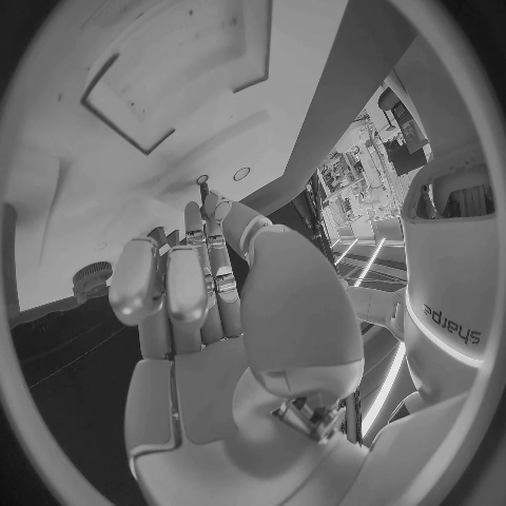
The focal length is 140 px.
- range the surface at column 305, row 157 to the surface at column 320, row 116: 114 mm
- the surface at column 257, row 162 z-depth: 163 mm
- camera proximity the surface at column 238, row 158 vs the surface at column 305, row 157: the surface at column 238, row 158
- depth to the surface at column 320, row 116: 131 mm
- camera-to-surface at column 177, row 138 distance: 73 mm
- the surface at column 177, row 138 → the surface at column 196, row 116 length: 17 mm
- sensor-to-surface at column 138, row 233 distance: 136 mm
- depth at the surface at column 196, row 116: 66 mm
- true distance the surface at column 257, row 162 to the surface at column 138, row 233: 158 mm
